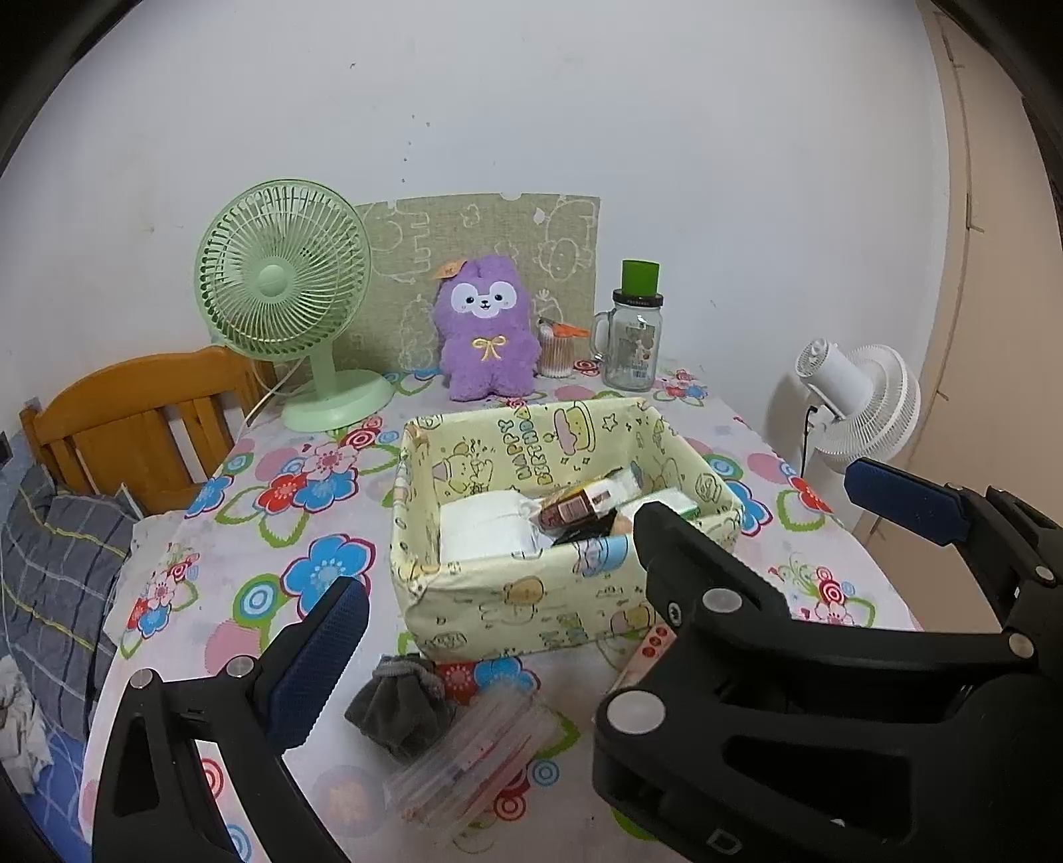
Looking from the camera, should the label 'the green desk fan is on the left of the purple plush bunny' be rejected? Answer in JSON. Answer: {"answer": "no"}
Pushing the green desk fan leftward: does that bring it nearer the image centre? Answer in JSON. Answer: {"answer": "no"}
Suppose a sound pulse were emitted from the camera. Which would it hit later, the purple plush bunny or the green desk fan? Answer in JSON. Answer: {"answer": "the purple plush bunny"}
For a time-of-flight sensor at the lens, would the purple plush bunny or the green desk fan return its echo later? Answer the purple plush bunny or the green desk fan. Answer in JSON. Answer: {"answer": "the purple plush bunny"}
